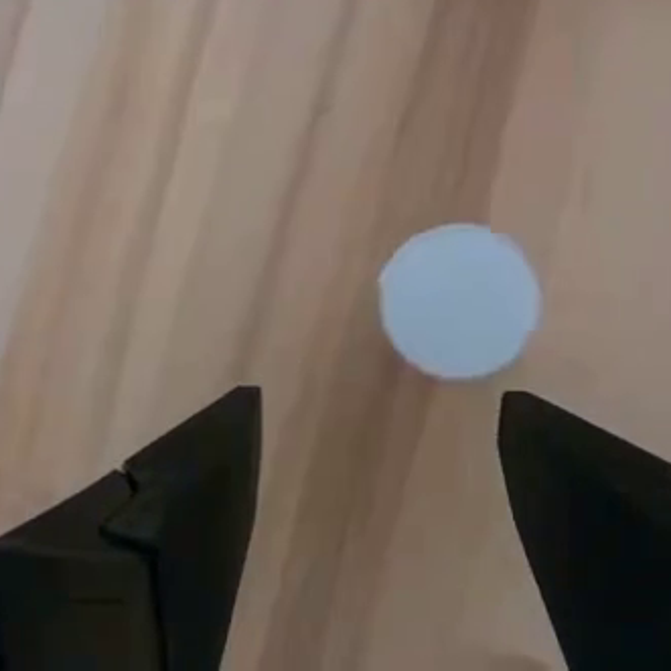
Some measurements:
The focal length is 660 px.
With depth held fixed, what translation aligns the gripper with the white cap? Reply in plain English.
The planar move that aligns the end effector with the white cap is 10 millimeters right and 23 millimeters up.
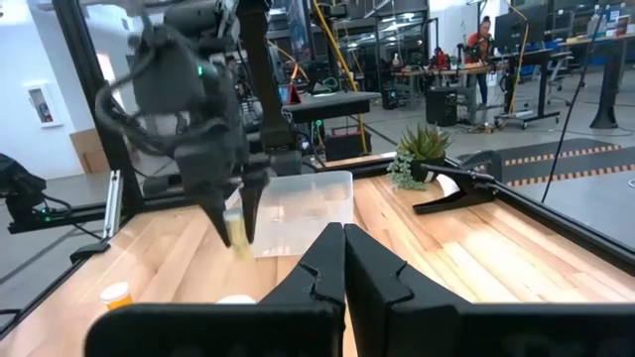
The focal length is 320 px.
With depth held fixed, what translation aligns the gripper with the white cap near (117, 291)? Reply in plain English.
The planar move that aligns the end effector with the white cap near (117, 291) is 221 millimeters left and 173 millimeters down.
